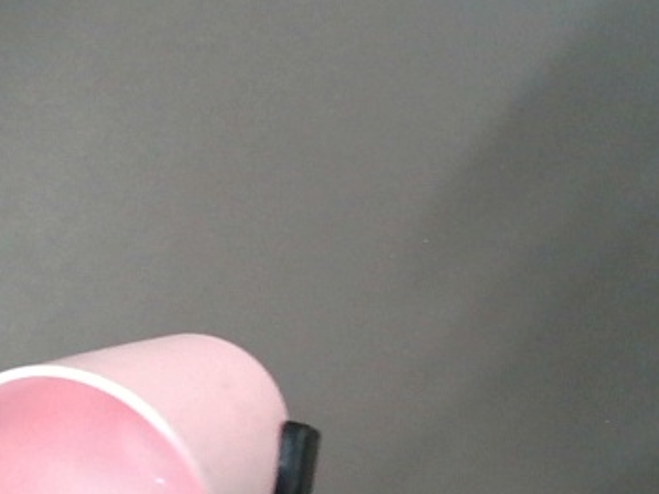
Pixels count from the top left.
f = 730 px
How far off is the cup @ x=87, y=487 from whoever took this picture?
19.9 cm
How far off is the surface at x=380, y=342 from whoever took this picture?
57.2 cm
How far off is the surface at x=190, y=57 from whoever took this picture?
52.4 cm
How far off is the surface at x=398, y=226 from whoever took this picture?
55.4 cm
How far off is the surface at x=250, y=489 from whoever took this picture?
15.7 cm
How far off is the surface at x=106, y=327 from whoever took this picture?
56.2 cm
